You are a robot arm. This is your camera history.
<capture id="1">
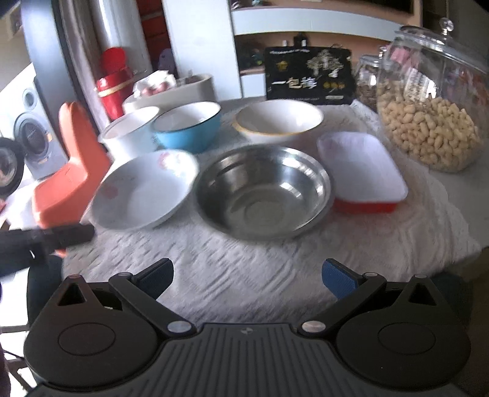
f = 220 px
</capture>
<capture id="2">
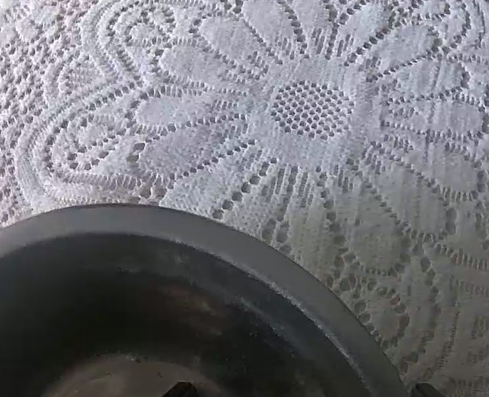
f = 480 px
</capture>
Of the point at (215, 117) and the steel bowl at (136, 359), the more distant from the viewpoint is the point at (215, 117).
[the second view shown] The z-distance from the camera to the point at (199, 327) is 0.135 m.
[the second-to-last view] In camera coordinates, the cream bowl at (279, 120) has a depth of 0.420 m.
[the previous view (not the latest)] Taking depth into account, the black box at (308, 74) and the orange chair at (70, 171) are 0.922 m apart.
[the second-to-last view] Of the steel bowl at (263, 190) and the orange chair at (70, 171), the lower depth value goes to the steel bowl.
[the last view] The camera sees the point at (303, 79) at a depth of 0.217 m.
